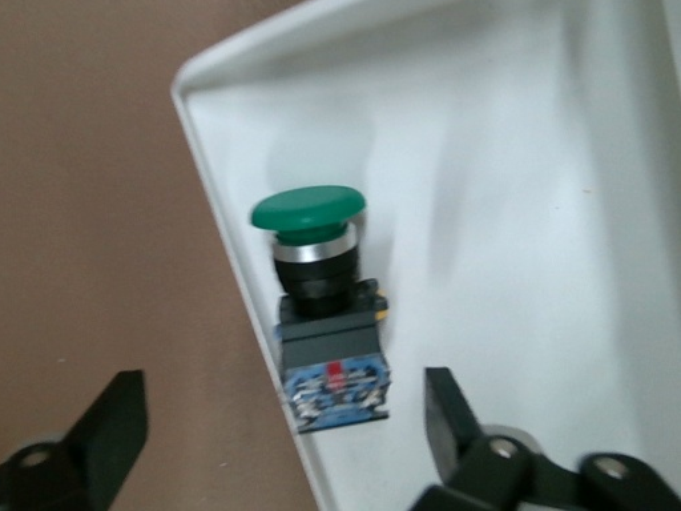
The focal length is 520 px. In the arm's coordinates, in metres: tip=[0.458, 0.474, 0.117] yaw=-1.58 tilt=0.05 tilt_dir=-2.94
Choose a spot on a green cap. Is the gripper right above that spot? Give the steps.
Green cap: pixel (305, 214)
Going straight down, the gripper lands at: (285, 372)
Offset right in the image ≈ 0.008 m
Offset up in the image ≈ 0.052 m
Image right, in the arm's axes = (cos(yaw), sin(yaw)) = (cos(-1.58), sin(-1.58)) = (-0.009, -1.000)
Image up, in the arm's axes = (-sin(yaw), cos(yaw)) = (1.000, -0.009)
Move = offset right × image right + offset up × image up = 0.008 × (-0.009, -1.000) + 0.052 × (1.000, -0.009) = (0.052, -0.008) m
New position = tip + move = (0.458, 0.474) + (0.052, -0.008) = (0.510, 0.466) m
Length of the move = √(0.052² + (-0.008)²) = 0.053 m
Lined up (within 0.02 m)? 0.053 ≥ 0.02, so no
